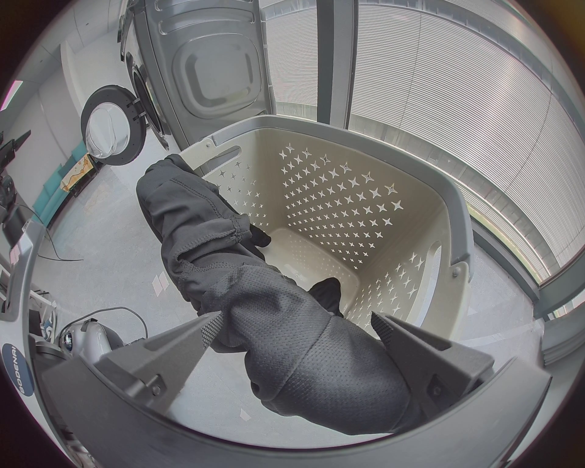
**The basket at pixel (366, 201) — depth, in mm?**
about 253mm

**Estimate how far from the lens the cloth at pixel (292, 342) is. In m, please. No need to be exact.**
about 0.07m

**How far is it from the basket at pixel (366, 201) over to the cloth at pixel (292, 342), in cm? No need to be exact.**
about 25cm

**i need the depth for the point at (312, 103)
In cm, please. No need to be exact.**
about 66cm

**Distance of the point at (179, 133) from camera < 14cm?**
no

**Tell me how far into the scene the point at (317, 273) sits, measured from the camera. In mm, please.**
about 429mm

